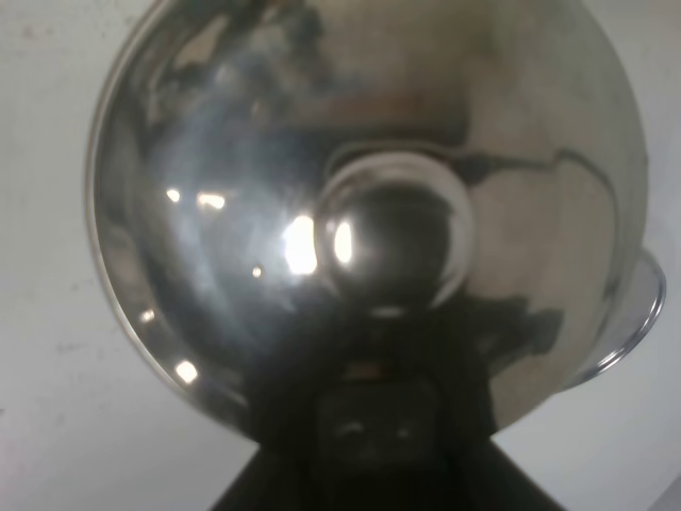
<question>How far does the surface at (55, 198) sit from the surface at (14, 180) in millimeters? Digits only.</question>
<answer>14</answer>
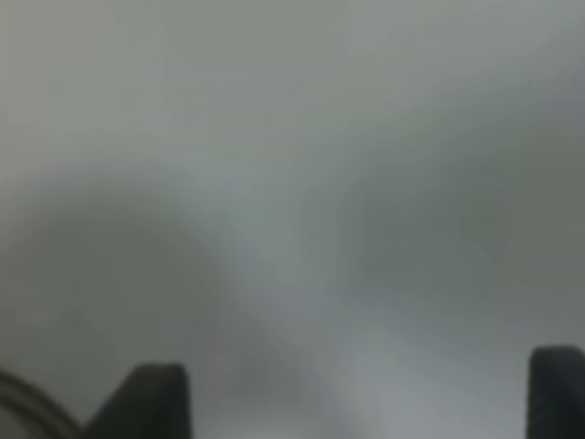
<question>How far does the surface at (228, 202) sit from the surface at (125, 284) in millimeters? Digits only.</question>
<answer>32</answer>
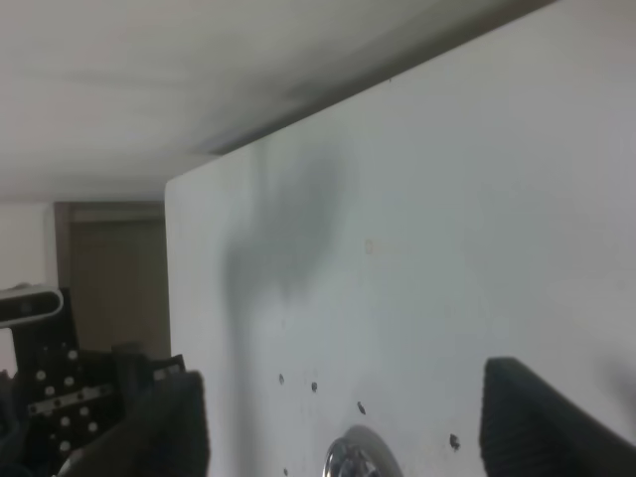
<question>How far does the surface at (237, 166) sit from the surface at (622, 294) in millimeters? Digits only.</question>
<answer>383</answer>
